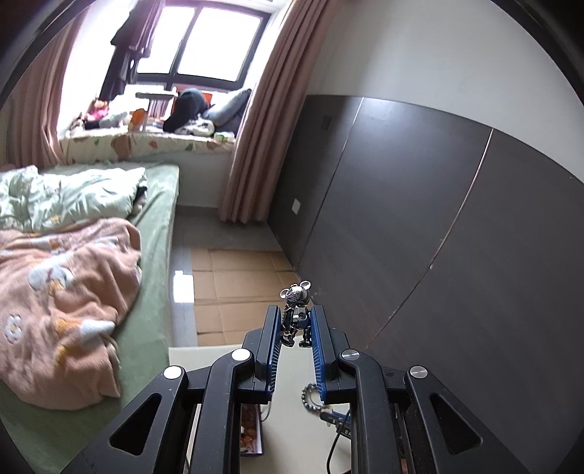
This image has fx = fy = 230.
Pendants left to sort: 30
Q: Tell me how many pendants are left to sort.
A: There are 30 pendants left to sort.
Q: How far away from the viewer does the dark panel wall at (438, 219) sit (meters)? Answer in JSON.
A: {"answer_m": 0.662}
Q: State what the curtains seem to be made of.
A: Fabric
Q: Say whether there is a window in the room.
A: Yes, there is.
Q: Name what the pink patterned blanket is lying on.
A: The bed
